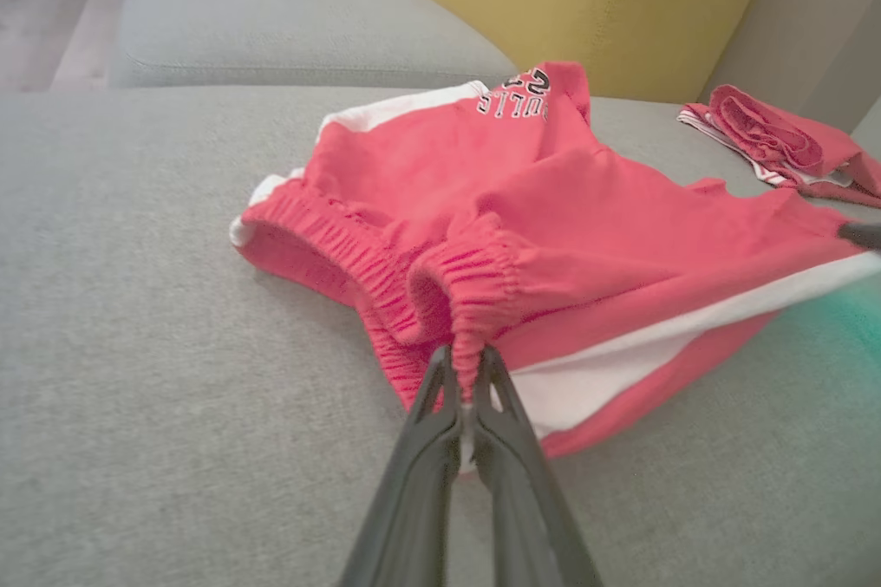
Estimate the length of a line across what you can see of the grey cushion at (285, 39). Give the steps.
Physical size ≈ 51.3 cm
Opposite edges: (118, 39), (486, 39)
Size in pixels = 486 - 118 = 368 px
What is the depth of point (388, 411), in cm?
16.3
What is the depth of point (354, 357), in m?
0.174
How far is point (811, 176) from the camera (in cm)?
37.6
